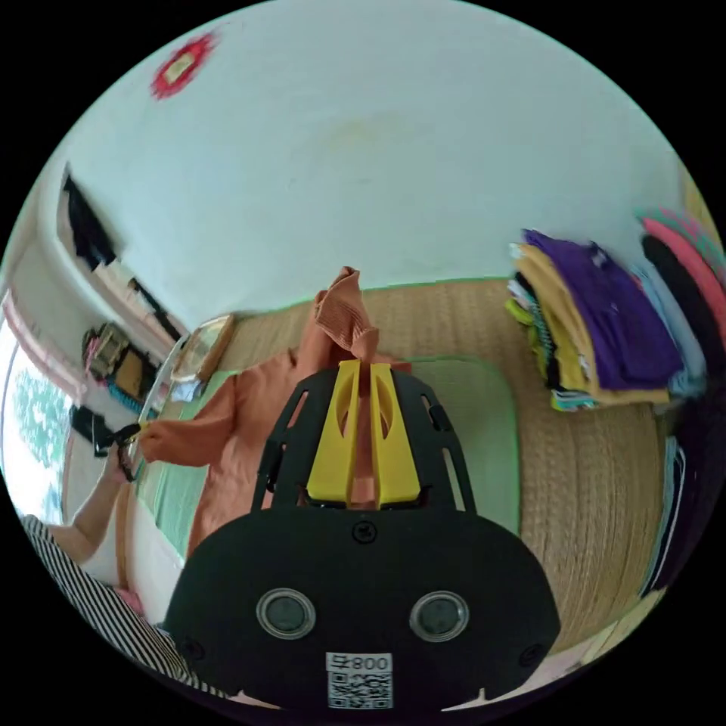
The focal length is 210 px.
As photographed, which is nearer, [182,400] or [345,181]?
[345,181]

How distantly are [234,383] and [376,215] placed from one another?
2.195ft

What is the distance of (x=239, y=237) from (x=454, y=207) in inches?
25.71

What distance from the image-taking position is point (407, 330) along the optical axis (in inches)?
21.78

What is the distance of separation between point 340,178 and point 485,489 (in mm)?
733

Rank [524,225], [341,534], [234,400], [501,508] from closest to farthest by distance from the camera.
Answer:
[341,534] → [501,508] → [524,225] → [234,400]

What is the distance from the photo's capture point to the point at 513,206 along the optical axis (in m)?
0.36

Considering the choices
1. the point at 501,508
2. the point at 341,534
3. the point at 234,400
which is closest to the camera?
the point at 341,534

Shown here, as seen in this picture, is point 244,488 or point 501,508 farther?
point 244,488

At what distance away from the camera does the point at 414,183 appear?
38.1cm

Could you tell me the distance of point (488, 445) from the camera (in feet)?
1.13

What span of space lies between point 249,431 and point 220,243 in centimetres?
64.5

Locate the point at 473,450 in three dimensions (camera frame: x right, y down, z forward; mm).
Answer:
(199, 151, 350)

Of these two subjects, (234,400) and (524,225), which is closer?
(524,225)

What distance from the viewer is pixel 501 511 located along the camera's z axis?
27.6 cm

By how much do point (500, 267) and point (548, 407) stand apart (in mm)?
425

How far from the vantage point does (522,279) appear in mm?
374

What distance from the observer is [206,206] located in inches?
17.35

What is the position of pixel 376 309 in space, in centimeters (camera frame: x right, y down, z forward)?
(3.0, -17.8, 62.8)

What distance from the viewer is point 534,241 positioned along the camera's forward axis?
0.31 m

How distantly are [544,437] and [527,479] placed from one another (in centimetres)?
8.7

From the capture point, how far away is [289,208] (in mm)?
468

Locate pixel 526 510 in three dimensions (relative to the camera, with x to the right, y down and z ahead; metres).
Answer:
(0.282, 0.248, 0.260)
